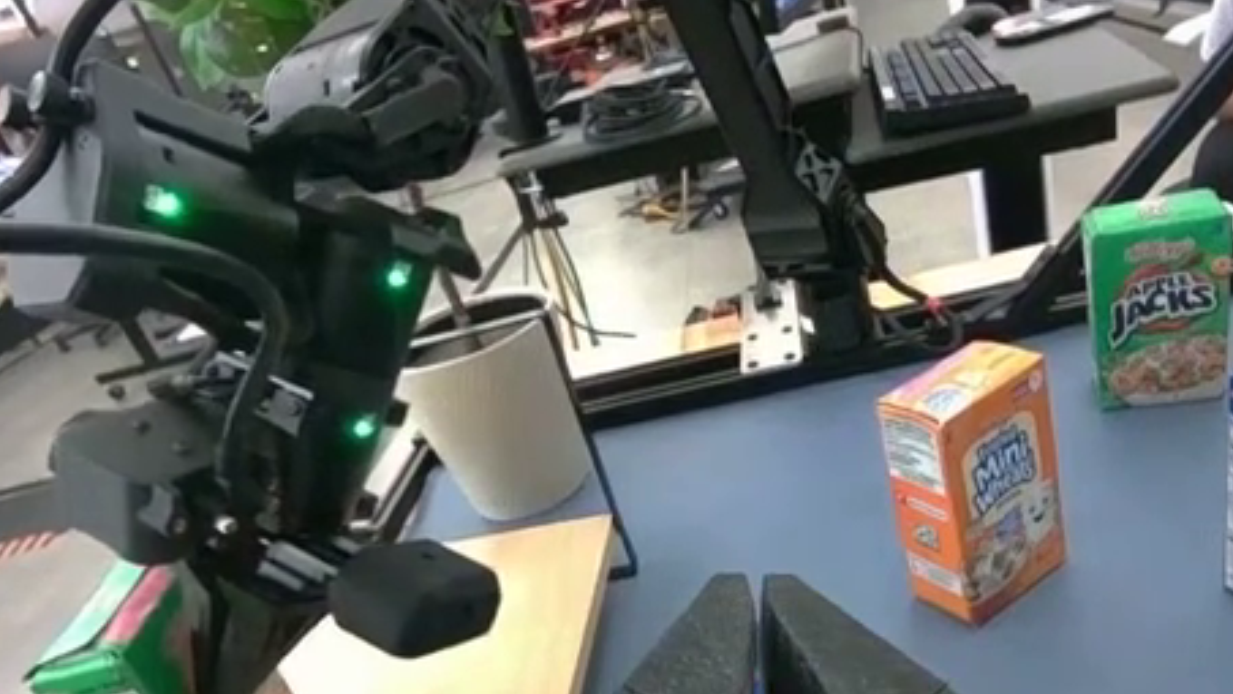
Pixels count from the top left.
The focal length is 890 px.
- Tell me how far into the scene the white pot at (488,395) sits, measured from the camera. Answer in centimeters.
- 57.7 centimeters
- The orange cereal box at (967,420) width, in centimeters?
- 8.2 centimeters
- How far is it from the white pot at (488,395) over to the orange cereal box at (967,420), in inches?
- 12.3 inches
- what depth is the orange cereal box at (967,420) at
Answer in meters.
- 0.393 meters
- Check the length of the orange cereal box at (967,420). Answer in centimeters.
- 13.1 centimeters
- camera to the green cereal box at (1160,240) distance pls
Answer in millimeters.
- 500 millimeters
